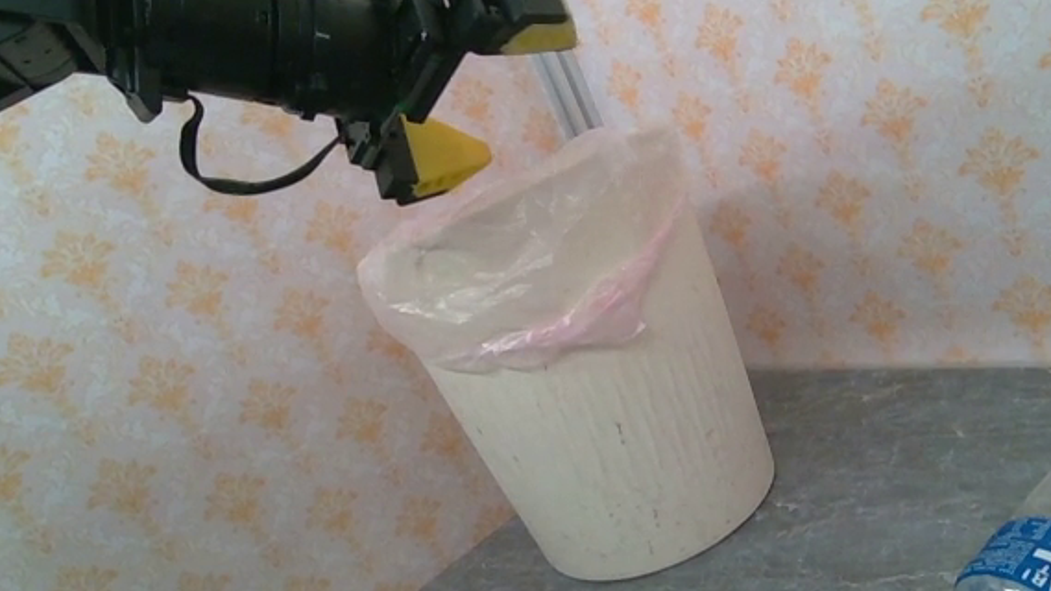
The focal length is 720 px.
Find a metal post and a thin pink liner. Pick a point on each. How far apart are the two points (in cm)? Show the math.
Metal post: pixel (564, 89), depth ≈ 84.6 cm
Thin pink liner: pixel (555, 320), depth ≈ 46.3 cm
Gap across the image ≈ 31.2 cm
Depth gap = 84.6 - 46.3 = 38.3 cm
Distance = sqrt(gap across the image^2 + depth gap^2) = sqrt(31.2^2 + 38.3^2) = 49.4 cm
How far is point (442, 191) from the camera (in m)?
0.441
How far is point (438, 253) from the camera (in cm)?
46.0
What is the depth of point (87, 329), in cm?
61.2
